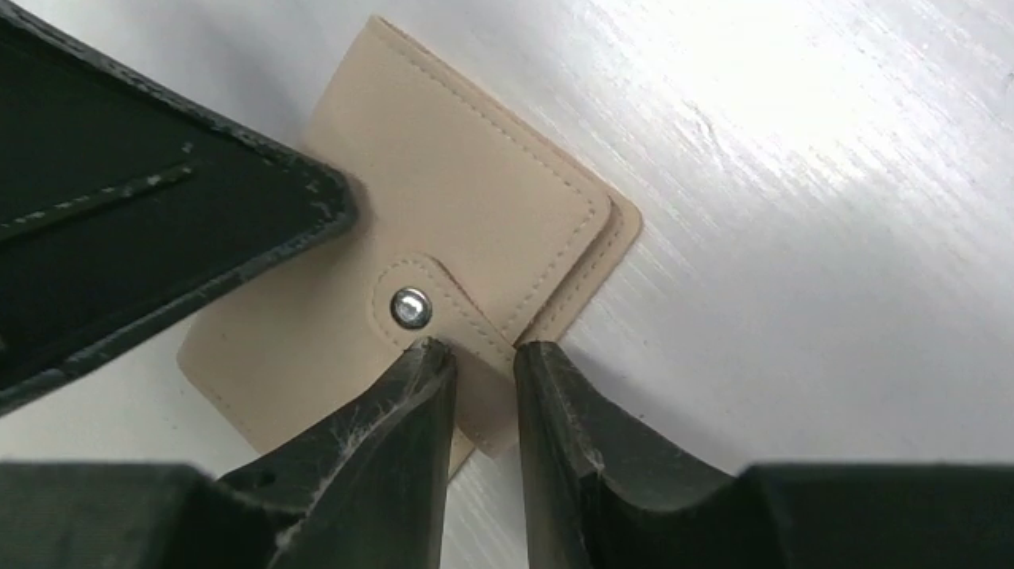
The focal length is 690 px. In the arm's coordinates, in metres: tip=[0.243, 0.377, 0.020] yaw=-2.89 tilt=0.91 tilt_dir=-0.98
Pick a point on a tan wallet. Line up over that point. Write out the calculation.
Tan wallet: at (495, 228)
Going straight down, the gripper lands at: (498, 353)
Gap right in the image ≈ -0.001 m
Gap up in the image ≈ 0.029 m
Image right, in the arm's axes = (cos(yaw), sin(yaw)) = (cos(-2.89), sin(-2.89)) = (-0.969, -0.249)
Image up, in the arm's axes = (-sin(yaw), cos(yaw)) = (0.249, -0.969)
Move = gap right × image right + gap up × image up = -0.001 × (-0.969, -0.249) + 0.029 × (0.249, -0.969) = (0.008, -0.028) m
Target = tip + move = (0.243, 0.377) + (0.008, -0.028) = (0.251, 0.349) m
Length of the move = √(0.008² + (-0.028)²) = 0.029 m
Lined up to begin with (within 0.02 m)? 0.029 ≥ 0.02, so no
